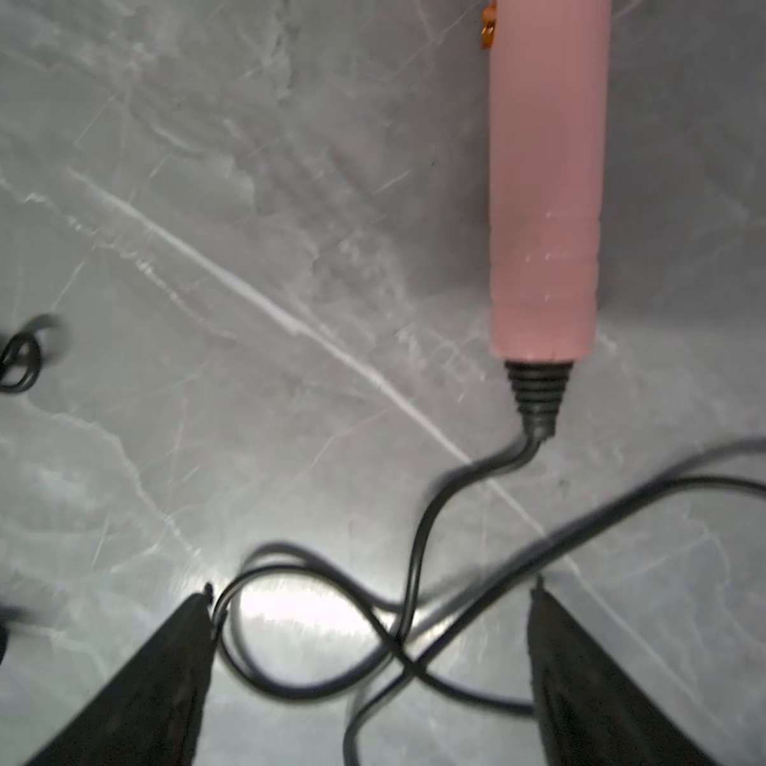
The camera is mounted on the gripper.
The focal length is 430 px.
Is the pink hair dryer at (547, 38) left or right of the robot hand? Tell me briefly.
I'd say right.
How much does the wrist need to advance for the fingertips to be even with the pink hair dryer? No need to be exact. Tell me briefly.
9 cm forward.
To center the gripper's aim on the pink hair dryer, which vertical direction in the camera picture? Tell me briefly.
Direction: up.
